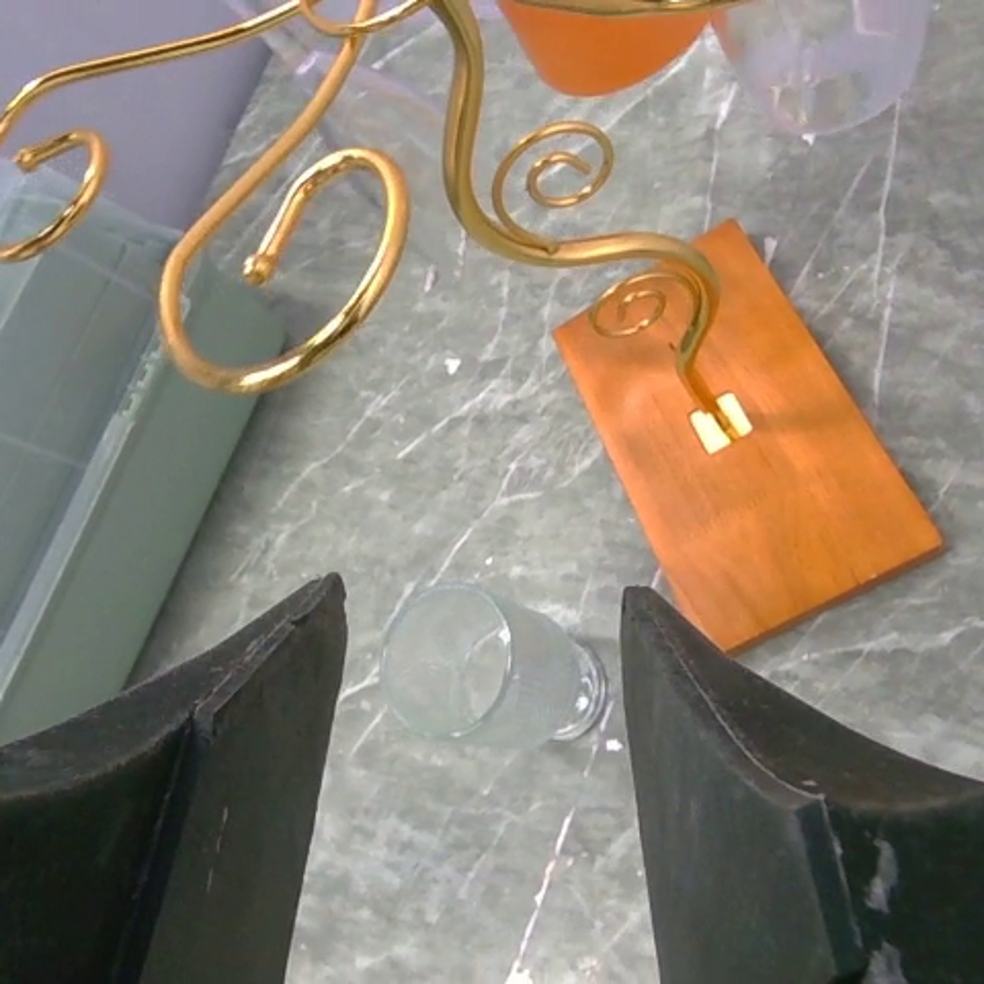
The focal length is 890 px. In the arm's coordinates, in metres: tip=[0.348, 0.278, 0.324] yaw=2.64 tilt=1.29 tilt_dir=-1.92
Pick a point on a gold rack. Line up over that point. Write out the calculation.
Gold rack: at (632, 306)
Spot straight below the gripper: (834, 749)
Offset right in the image ≈ -0.074 m
Offset up in the image ≈ 0.242 m
Image right, in the arm's axes = (cos(yaw), sin(yaw)) = (cos(2.64), sin(2.64)) = (-0.877, 0.481)
Image up, in the arm's axes = (-sin(yaw), cos(yaw)) = (-0.481, -0.877)
Move = offset right · image right + offset up · image up = -0.074 · (-0.877, 0.481) + 0.242 · (-0.481, -0.877) = (-0.052, -0.248) m
Target = tip + move = (0.348, 0.278) + (-0.052, -0.248) = (0.296, 0.030) m
Length of the move = √((-0.052)² + (-0.248)²) = 0.253 m
Lined up already (within 0.02 m)? 0.253 ≥ 0.02, so no
